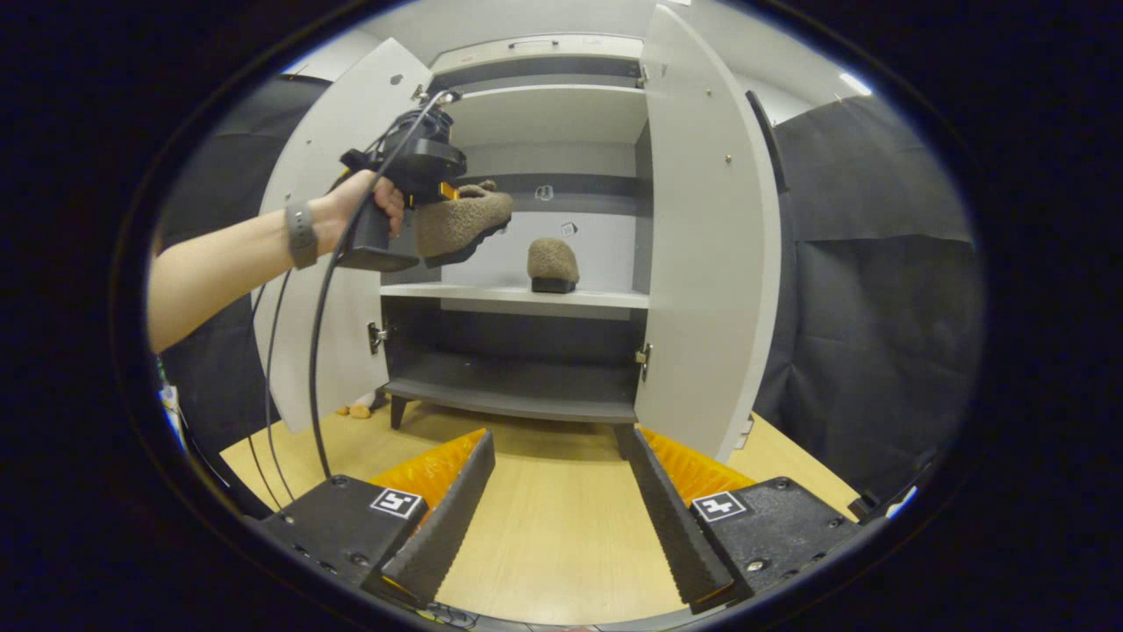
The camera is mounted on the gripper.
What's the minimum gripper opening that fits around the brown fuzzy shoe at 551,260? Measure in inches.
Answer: The brown fuzzy shoe at 551,260 is approximately 2.8 inches in width.
